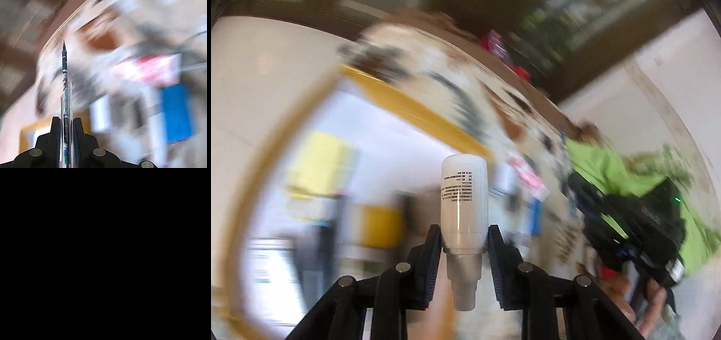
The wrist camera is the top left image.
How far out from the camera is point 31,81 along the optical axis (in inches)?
61.29

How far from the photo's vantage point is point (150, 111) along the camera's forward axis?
0.19m

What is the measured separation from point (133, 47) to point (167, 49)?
0.182ft

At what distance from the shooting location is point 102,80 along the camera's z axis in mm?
280

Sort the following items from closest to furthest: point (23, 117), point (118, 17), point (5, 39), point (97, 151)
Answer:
point (97, 151)
point (118, 17)
point (5, 39)
point (23, 117)

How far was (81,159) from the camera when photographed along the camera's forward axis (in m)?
0.08

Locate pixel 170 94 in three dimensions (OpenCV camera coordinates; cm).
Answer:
(8.3, 1.2, 18.1)

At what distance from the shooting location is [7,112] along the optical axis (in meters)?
2.08

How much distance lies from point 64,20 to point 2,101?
76.18 inches

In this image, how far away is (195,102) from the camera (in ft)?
0.55

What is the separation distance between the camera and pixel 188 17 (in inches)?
7.86

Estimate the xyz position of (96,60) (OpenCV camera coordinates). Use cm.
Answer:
(-1.2, -4.3, 29.3)

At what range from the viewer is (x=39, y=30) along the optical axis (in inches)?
21.88

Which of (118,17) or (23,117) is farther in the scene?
(23,117)

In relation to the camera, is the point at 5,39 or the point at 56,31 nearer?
the point at 56,31

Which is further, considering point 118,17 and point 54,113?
point 54,113

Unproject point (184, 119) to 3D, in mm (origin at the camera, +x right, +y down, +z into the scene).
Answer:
(97, 40, 164)

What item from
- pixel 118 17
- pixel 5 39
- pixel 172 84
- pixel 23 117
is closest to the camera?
pixel 172 84

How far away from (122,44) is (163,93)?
114 millimetres

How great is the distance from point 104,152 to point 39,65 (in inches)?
19.87

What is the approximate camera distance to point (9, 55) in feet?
3.90

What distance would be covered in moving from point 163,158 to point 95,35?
0.24 metres

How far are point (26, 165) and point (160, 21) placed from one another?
0.823ft
